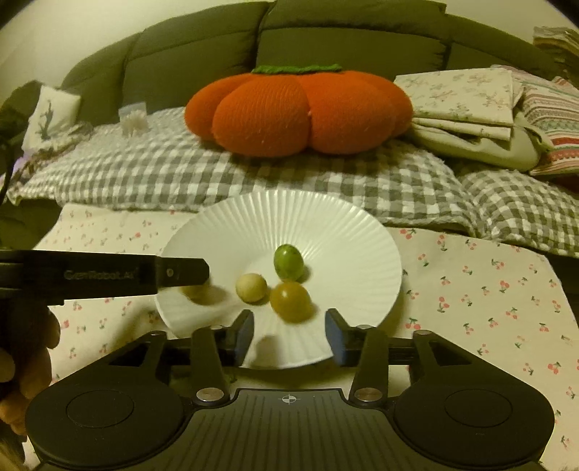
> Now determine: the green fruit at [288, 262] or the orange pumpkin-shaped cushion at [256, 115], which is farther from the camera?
The orange pumpkin-shaped cushion.
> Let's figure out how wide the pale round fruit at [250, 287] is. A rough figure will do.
Approx. 0.03 metres.
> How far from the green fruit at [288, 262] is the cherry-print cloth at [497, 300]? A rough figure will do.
Approx. 0.21 metres.
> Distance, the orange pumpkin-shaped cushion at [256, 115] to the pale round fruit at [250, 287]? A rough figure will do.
Approx. 0.19 metres.
